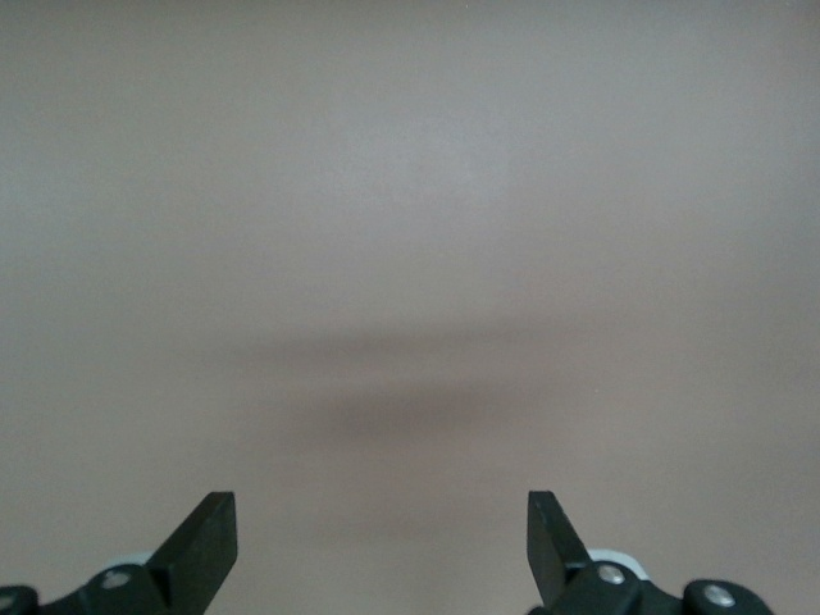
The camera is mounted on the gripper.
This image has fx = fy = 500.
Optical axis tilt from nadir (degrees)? 8
